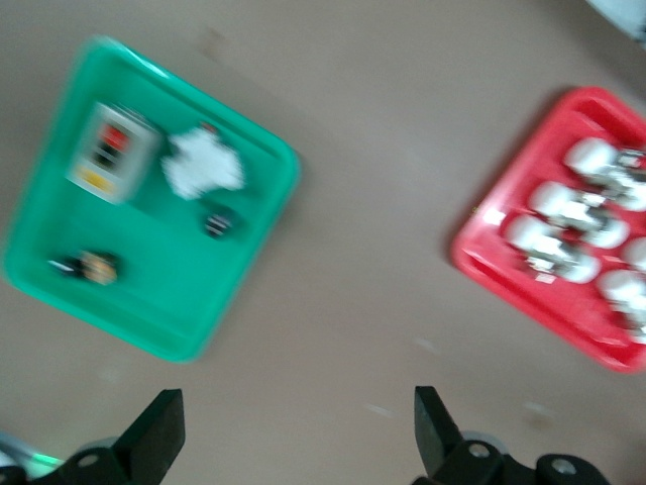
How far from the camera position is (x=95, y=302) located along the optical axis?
1.719ft

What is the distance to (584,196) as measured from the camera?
0.484 metres

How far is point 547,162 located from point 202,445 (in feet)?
2.096

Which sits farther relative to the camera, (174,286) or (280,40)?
(174,286)

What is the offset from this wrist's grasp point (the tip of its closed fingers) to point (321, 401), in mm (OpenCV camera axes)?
(3, 170, 423)

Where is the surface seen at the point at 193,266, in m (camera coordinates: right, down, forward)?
(-0.178, 0.026, 0.522)

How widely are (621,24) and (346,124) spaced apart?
334mm

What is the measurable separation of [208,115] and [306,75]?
12.6cm

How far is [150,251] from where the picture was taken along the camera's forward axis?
516mm

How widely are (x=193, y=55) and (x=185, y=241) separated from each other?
227 millimetres

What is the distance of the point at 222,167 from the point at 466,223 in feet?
1.034

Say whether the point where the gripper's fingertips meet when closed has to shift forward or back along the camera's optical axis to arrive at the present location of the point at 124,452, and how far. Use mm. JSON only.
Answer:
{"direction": "back", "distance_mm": 52}

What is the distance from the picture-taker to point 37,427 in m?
0.593

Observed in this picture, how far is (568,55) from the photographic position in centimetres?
45.8

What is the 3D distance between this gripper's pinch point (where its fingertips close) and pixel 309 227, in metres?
0.358

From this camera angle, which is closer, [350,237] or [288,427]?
[350,237]

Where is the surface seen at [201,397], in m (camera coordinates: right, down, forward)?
(-0.186, 0.225, 0.582)

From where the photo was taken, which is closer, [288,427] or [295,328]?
[295,328]

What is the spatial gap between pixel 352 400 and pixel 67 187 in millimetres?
487

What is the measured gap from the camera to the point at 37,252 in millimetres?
507

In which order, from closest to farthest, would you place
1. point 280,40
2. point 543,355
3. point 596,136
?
1. point 280,40
2. point 596,136
3. point 543,355

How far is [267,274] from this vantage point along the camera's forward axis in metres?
0.529

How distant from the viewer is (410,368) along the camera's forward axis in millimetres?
573

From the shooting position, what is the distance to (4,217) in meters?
0.502

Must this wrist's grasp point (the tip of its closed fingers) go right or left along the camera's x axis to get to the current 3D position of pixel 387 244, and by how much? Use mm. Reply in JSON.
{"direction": "right", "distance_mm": 91}

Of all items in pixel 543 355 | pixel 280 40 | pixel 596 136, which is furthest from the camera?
pixel 543 355

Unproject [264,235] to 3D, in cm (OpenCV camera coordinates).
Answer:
(-7.8, -1.4, 49.6)
